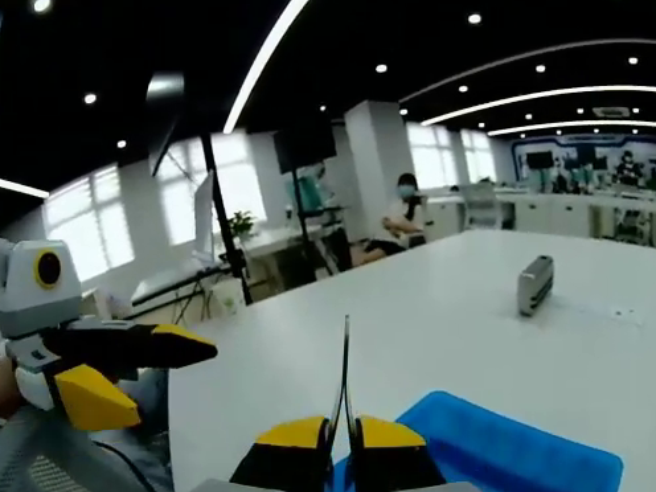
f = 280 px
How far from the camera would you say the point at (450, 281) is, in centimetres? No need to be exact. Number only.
55

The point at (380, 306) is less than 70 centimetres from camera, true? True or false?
True.

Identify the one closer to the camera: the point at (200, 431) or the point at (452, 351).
point at (200, 431)

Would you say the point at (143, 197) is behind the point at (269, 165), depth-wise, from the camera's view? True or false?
False.

